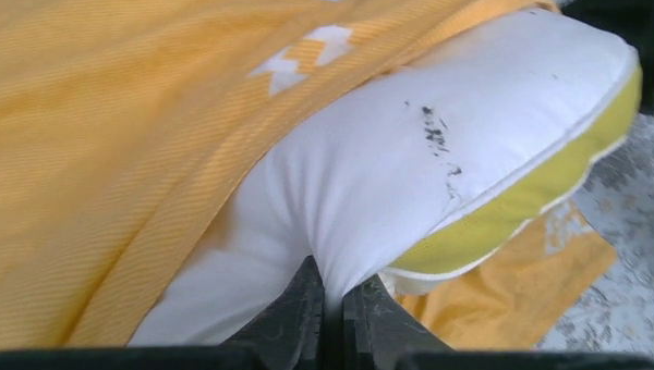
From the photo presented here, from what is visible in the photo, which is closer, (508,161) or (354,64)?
(508,161)

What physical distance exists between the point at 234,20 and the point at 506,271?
31.0 centimetres

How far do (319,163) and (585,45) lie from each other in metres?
0.125

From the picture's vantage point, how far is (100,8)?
360 millimetres

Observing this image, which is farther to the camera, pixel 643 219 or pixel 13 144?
pixel 643 219

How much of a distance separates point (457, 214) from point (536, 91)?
0.207 feet

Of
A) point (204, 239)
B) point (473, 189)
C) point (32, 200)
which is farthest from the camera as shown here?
point (32, 200)

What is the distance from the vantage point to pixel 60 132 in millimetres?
326

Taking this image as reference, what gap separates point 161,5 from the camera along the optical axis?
1.212 ft

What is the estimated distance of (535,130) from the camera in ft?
0.509

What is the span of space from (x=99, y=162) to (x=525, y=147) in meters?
0.273

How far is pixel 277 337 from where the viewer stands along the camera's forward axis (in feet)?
0.266

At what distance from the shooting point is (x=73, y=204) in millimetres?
304

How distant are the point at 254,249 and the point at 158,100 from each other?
225 millimetres

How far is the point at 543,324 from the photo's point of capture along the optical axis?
1.341 feet

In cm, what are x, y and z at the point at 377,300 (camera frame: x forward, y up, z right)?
(10.0, -2.5, 1.1)

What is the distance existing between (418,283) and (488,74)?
7.9cm

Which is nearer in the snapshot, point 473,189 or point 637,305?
point 473,189

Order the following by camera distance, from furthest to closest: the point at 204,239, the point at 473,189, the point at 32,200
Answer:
the point at 32,200, the point at 204,239, the point at 473,189

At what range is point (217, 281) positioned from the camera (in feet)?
0.516

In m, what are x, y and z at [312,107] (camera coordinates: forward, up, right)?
(0.165, 0.027, -0.005)

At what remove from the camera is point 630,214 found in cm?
46.1

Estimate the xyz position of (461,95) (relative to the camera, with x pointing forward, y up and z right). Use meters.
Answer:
(0.158, 0.030, 0.046)
